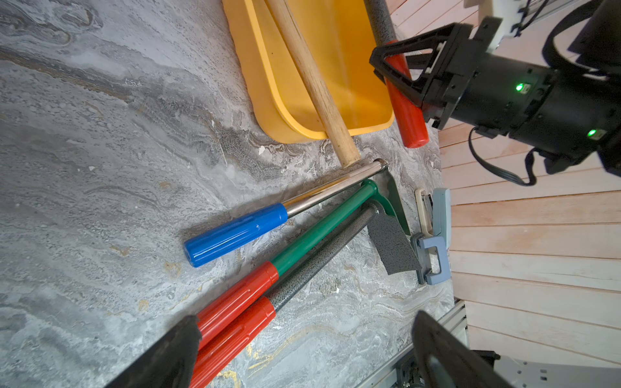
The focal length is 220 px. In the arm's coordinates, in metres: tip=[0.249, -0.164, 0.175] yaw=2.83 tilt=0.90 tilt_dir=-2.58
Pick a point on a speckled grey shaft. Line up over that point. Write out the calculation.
Speckled grey shaft: pixel (279, 295)
Going straight down, the gripper lands at: (203, 276)
Error right in the picture ≈ 0.076 m
Error up in the picture ≈ -0.025 m
Picture right, in the arm's axes = (cos(yaw), sin(yaw)) = (cos(2.83), sin(2.83)) = (-0.952, 0.307)
Picture up, in the arm's axes = (-sin(yaw), cos(yaw)) = (-0.307, -0.952)
Move = error right * picture right + error up * picture up = 0.076 * (-0.952, 0.307) + (-0.025) * (-0.307, -0.952) = (-0.065, 0.047) m
Target = tip + move = (0.249, -0.164) + (-0.065, 0.047) = (0.184, -0.117) m
Length of the move = sqrt((-0.065)^2 + 0.047^2) = 0.080 m
Lined up before moving (within 0.02 m)? 0.080 >= 0.02, so no
